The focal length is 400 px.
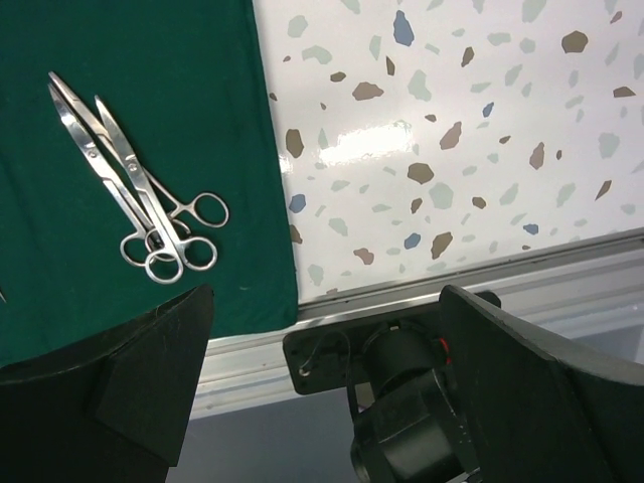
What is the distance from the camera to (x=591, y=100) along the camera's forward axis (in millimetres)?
292

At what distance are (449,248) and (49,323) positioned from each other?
33.4cm

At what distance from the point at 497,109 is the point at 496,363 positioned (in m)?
0.24

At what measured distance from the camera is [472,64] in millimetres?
272

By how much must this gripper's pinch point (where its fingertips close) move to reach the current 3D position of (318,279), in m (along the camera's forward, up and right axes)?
(0.185, -0.009, -0.008)

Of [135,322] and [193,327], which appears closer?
[135,322]

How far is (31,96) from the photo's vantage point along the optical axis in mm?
248

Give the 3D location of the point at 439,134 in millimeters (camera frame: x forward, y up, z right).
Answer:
(291, 84, 80)

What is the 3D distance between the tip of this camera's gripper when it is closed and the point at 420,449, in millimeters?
143

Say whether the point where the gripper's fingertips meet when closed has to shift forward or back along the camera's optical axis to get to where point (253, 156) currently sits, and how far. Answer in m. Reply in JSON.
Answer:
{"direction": "forward", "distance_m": 0.130}

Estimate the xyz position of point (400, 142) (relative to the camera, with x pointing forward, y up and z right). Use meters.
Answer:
(0.291, 0.077, 0.052)

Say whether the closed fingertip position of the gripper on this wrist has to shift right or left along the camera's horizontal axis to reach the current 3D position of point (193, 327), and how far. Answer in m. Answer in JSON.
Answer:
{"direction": "left", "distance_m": 0.043}

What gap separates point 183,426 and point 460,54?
273 mm

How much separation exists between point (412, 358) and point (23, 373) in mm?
285

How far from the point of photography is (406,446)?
23.8 centimetres

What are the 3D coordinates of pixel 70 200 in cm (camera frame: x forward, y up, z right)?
(27.8, 3.3, -18.4)

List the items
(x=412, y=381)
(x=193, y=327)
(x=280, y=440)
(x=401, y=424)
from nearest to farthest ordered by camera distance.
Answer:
(x=193, y=327)
(x=401, y=424)
(x=412, y=381)
(x=280, y=440)

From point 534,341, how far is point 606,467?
0.095ft

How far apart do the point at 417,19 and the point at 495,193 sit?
0.473 ft

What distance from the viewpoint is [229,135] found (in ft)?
0.89

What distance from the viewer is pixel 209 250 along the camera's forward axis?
305 millimetres

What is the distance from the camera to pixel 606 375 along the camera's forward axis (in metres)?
0.07

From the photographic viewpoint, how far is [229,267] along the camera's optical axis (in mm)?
315

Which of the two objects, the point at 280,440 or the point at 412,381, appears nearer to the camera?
the point at 412,381

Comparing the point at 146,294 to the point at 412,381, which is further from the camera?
the point at 146,294

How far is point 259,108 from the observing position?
0.27 m

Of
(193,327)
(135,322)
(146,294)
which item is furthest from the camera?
(146,294)
